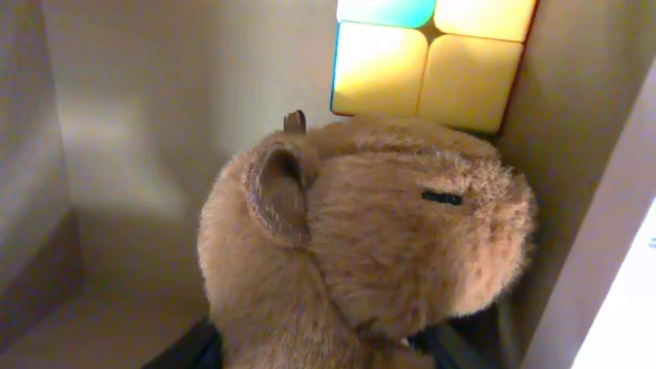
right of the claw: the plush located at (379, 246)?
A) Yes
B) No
A)

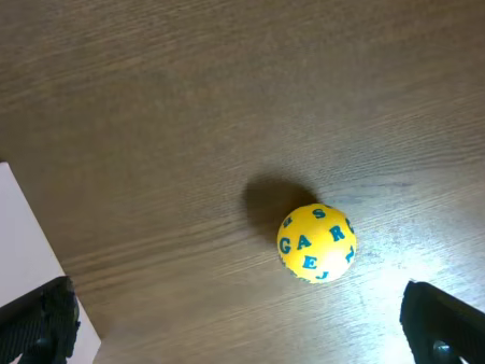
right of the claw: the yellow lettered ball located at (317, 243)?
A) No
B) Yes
B)

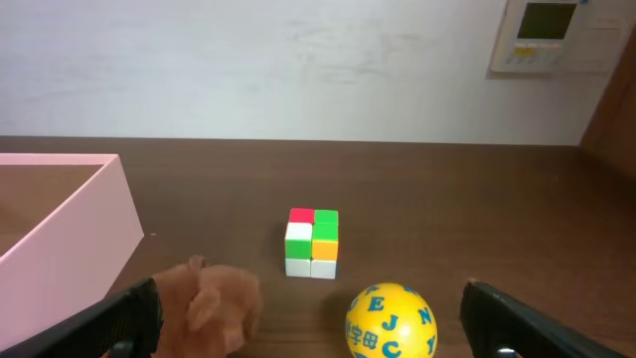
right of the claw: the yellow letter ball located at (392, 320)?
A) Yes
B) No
A)

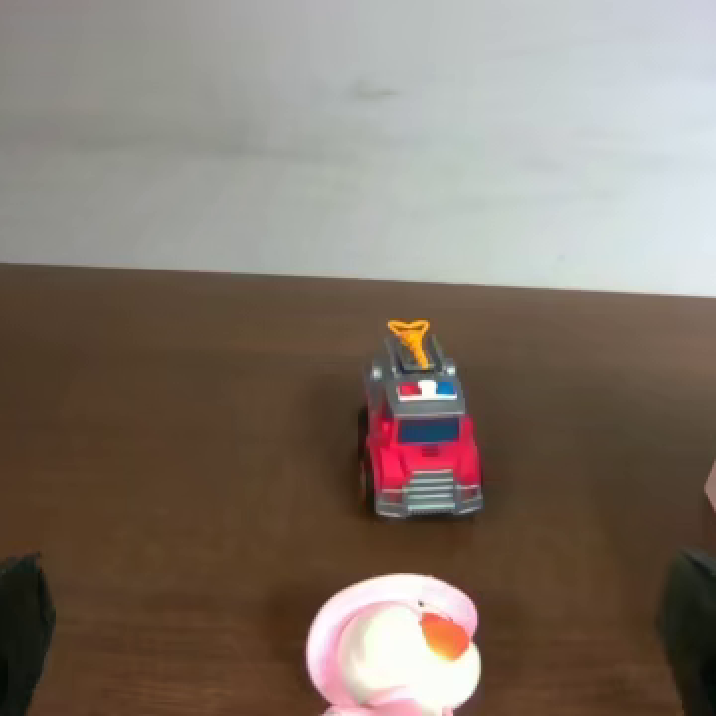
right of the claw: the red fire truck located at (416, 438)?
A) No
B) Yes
B)

